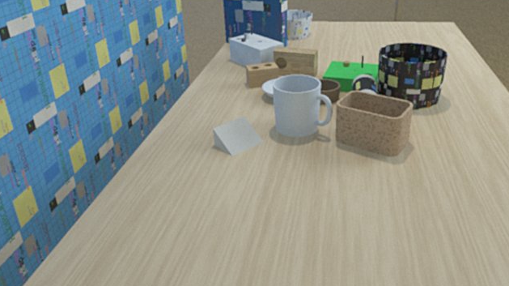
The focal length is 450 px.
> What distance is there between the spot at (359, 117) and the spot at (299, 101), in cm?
11 centimetres
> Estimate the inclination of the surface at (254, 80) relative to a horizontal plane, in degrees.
90 degrees
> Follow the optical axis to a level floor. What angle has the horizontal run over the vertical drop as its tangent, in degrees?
60 degrees
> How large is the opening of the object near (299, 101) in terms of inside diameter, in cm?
9 centimetres
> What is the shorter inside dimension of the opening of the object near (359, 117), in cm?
8 centimetres
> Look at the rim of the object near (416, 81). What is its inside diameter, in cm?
14 centimetres
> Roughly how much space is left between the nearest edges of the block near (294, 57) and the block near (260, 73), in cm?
3 centimetres
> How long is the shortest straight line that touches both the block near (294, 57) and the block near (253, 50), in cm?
1 centimetre
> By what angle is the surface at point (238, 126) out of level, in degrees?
32 degrees
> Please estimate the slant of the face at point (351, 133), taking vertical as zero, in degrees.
0 degrees
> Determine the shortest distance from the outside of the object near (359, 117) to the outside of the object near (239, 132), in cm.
14 centimetres
